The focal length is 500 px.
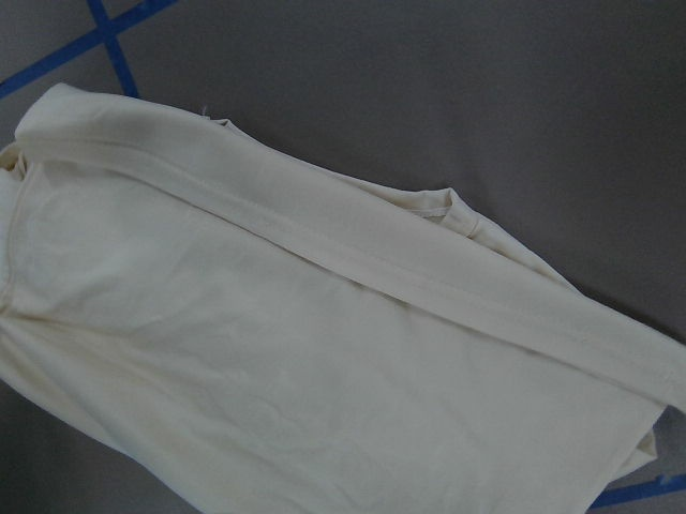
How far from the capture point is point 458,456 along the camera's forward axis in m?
0.293

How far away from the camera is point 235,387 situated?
0.319 meters

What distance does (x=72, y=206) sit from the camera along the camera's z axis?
336mm

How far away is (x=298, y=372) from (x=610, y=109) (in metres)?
0.238

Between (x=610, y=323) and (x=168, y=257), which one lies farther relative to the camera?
(x=168, y=257)

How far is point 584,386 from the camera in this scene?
11.48 inches

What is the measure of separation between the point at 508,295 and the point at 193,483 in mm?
235

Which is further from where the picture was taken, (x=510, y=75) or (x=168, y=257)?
(x=168, y=257)

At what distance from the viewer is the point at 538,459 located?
290 mm

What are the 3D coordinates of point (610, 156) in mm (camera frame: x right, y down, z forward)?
(151, -56, 280)

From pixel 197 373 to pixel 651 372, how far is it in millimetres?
274

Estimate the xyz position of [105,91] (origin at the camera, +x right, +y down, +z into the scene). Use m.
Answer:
(-0.158, -0.109, 0.328)

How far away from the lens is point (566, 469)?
288 millimetres

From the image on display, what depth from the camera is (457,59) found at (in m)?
0.287

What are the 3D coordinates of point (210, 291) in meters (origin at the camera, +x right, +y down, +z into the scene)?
(-0.086, 0.023, 0.318)

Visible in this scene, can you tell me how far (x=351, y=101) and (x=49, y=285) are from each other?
238 mm

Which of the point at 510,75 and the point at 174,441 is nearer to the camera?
the point at 510,75

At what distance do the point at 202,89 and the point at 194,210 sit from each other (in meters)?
0.078

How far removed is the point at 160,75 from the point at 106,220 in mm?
102

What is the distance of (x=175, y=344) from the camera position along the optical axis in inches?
12.87

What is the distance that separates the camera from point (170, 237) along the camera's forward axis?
1.054 ft
